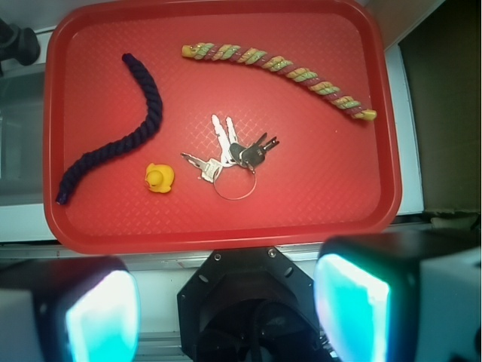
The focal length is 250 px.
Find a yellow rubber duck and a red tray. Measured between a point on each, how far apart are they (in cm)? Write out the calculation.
Yellow rubber duck: pixel (160, 175), depth ≈ 26.0 cm
Red tray: pixel (328, 181), depth ≈ 28.2 cm
Gap in the image plane ≈ 18.6 cm
Depth gap = 28.2 - 26.0 = 2.2 cm
Total distance = √(gap in the image plane² + depth gap²) = √(18.6² + 2.2²) = 18.7 cm
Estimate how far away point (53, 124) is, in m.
0.269
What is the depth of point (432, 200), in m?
0.283
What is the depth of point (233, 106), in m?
0.285
